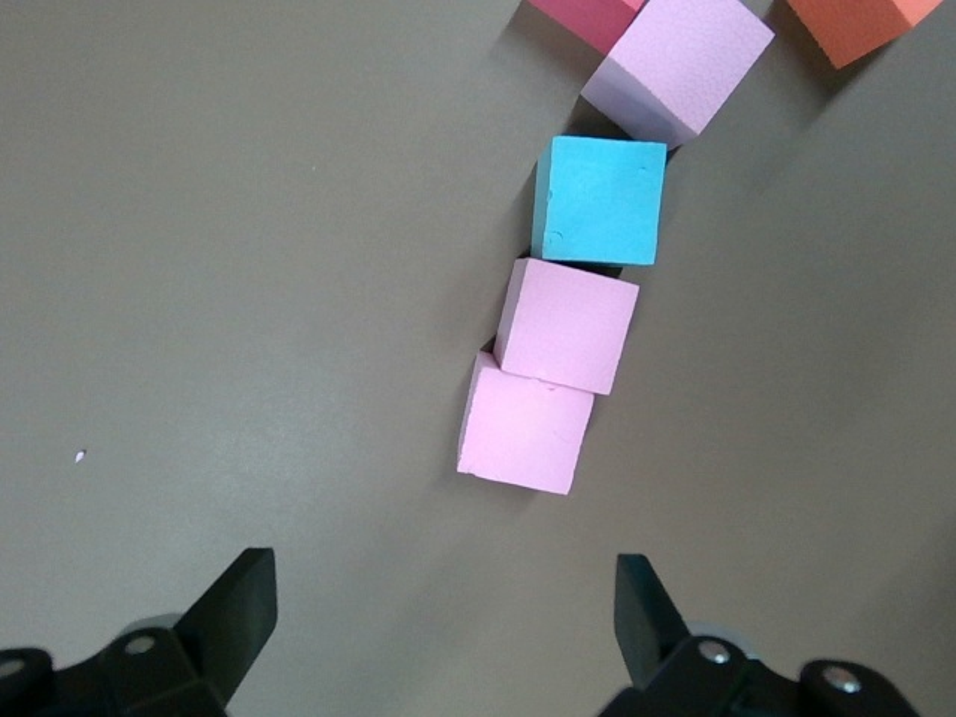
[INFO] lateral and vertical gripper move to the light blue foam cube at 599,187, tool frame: 7.0 centimeters to the right; 14.1 centimeters up
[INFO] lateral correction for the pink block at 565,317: Right
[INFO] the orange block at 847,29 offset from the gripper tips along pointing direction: 17.5 centimeters
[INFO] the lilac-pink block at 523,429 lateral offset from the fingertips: 3.2 centimeters to the right
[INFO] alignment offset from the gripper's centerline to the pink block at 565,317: 5.3 centimeters to the right; 7.5 centimeters up
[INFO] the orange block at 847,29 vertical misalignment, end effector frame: 23.4 centimeters up
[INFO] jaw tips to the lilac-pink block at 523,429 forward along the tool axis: 14.9 centimeters
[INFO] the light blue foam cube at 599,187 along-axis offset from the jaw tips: 14.3 centimeters
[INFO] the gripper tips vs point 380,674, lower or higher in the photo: Higher
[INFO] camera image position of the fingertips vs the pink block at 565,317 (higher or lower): Lower
